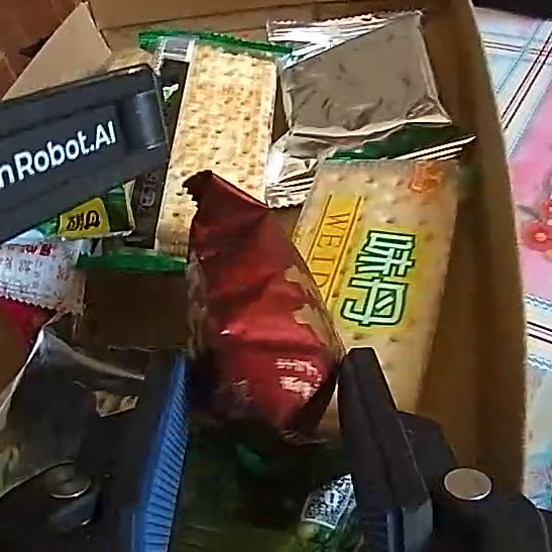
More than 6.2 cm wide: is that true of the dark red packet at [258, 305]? no
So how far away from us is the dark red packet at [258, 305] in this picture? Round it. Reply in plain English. Maybe 12 cm.
